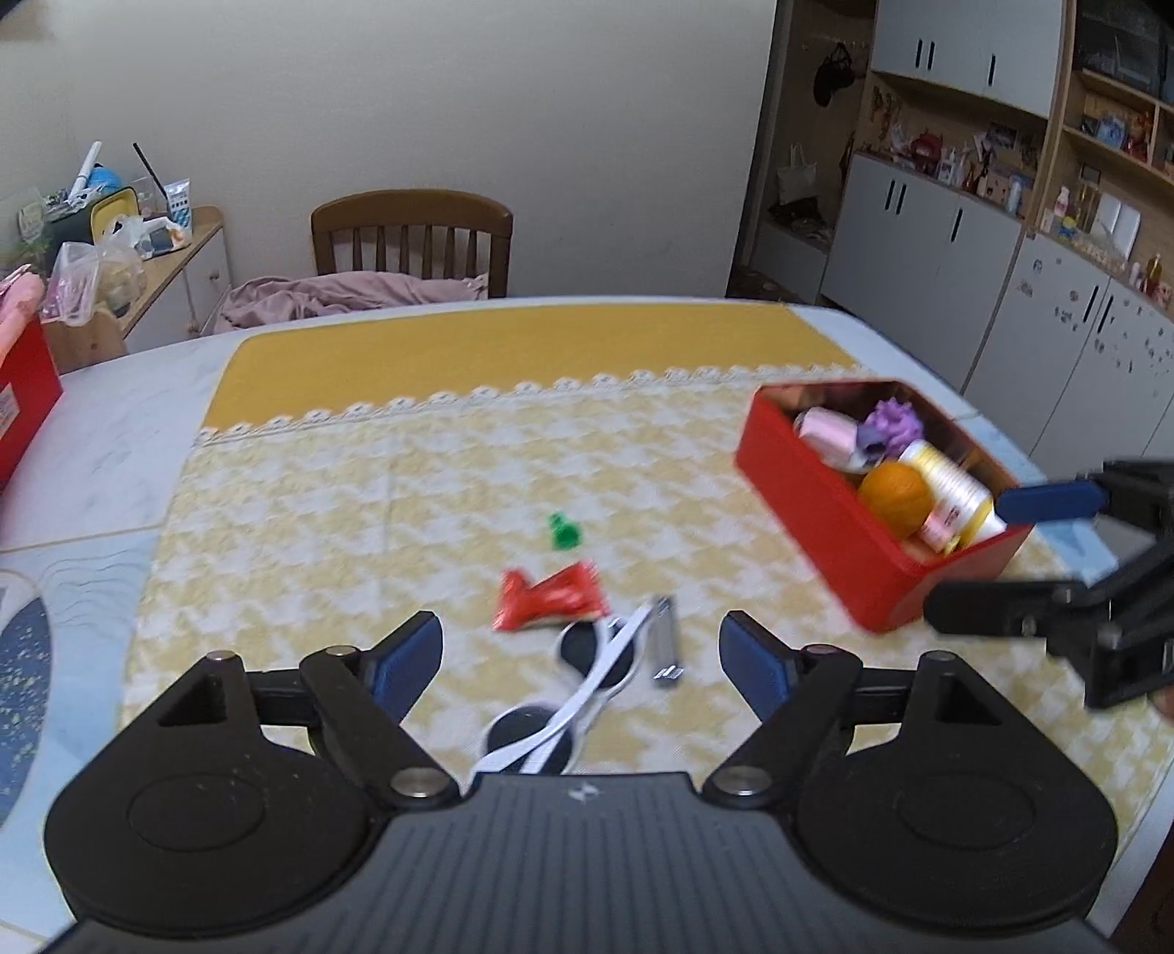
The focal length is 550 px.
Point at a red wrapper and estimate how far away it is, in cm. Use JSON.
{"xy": [549, 599], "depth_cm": 27.8}
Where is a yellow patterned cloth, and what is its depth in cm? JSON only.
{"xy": [331, 498], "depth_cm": 34.0}
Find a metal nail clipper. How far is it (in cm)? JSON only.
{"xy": [664, 643], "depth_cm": 27.9}
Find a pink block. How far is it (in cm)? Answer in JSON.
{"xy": [829, 434], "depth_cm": 38.3}
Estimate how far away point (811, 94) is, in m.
2.374
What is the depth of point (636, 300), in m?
0.639
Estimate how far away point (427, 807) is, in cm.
5.3
